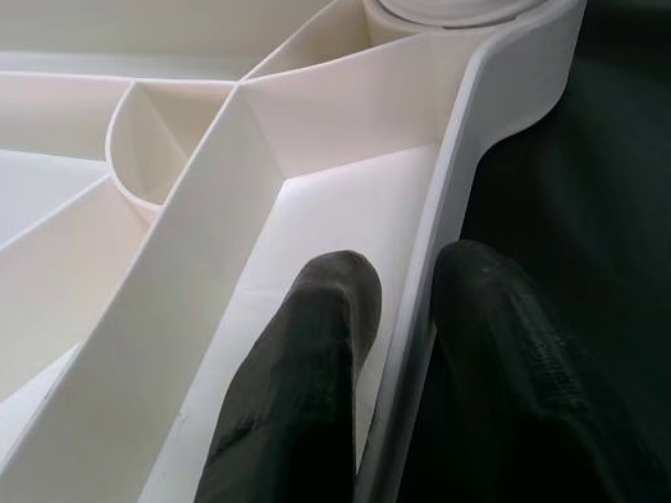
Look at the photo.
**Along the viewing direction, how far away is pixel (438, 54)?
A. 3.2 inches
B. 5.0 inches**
B.

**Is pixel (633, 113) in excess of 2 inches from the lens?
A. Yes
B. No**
A.

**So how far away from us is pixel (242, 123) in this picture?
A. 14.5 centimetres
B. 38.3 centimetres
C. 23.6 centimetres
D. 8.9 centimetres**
A.

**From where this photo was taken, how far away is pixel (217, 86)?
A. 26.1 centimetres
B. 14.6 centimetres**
B.

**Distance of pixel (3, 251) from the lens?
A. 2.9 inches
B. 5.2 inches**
B.

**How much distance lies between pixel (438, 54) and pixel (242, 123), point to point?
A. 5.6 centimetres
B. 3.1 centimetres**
A.

